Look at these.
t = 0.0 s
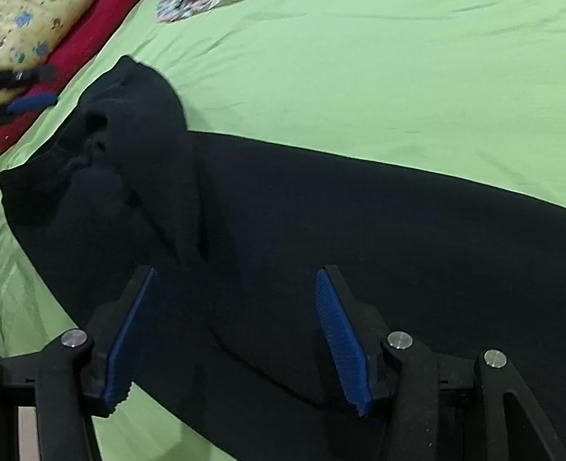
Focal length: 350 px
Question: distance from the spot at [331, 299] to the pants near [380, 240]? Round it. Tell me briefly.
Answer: It's about 7 cm.

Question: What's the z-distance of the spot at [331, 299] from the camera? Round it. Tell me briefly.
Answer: That's 11 cm.

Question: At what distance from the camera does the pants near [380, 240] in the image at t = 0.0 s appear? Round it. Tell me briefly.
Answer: The pants near [380, 240] in the image at t = 0.0 s sits about 16 cm away.

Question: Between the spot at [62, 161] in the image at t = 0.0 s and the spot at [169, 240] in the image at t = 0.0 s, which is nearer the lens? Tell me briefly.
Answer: The spot at [169, 240] in the image at t = 0.0 s is closer.

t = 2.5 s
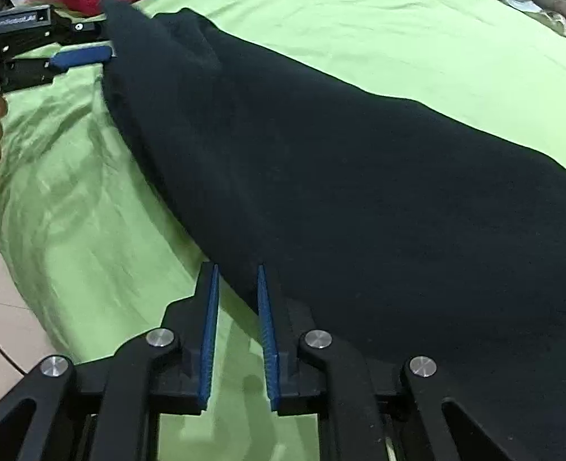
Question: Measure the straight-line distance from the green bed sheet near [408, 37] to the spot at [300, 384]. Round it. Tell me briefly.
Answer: Best guess: 30 cm.

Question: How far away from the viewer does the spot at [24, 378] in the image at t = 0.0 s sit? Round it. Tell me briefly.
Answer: Depth: 6 cm.

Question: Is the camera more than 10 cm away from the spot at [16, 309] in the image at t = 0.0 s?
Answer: yes

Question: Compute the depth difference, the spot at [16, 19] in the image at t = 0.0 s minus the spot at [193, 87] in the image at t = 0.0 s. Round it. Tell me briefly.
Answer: About 6 cm.

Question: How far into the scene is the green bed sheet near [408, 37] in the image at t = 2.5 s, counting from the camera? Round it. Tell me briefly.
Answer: The depth is 26 cm.

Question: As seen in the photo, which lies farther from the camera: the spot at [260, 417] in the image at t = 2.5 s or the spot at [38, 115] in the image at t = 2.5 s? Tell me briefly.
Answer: The spot at [38, 115] in the image at t = 2.5 s is deeper.

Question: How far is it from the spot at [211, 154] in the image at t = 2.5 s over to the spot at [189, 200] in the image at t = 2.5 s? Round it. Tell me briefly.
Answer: Looks like 3 cm.

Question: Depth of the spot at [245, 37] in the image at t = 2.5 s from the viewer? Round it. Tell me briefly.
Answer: I'd say 29 cm.

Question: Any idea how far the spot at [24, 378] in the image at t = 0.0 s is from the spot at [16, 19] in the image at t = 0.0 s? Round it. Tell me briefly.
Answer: Estimated: 63 cm.

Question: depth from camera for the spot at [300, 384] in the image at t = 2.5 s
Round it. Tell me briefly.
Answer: Roughly 7 cm from the viewpoint.

